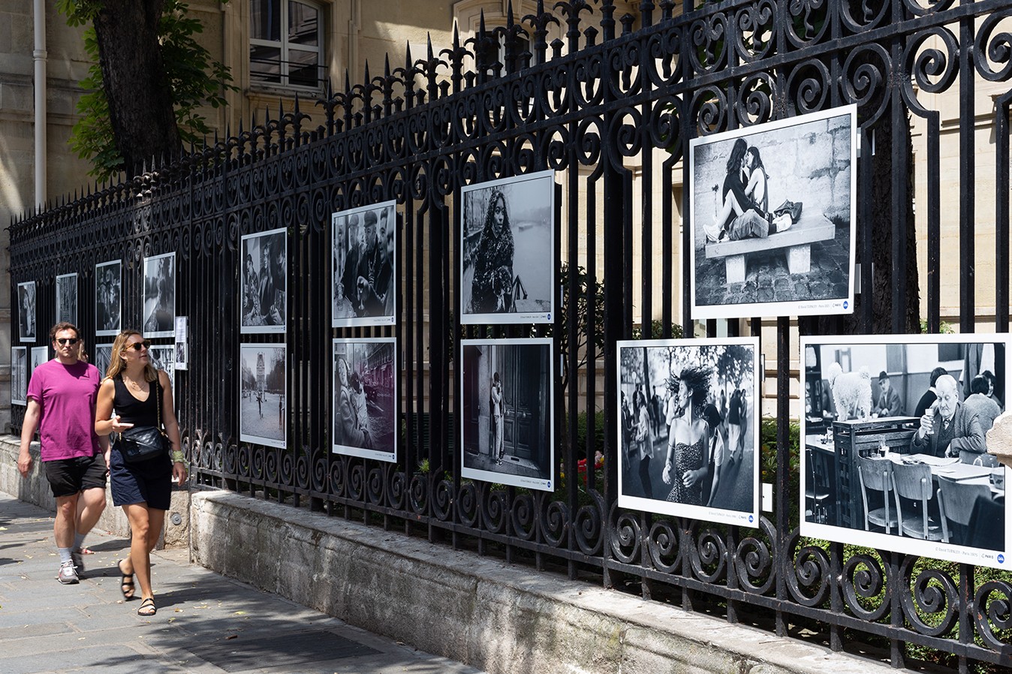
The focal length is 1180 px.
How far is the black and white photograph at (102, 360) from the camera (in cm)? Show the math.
Opposite edges: (105, 343), (101, 377)
Real size: about 37.3 cm
Size in the image = sqrt((105 - 101)^2 + (377 - 343)^2) = 34 px
Depth = focal length * real size / size in the image = 1180 * 37.3 / 34 = 1294.5 cm
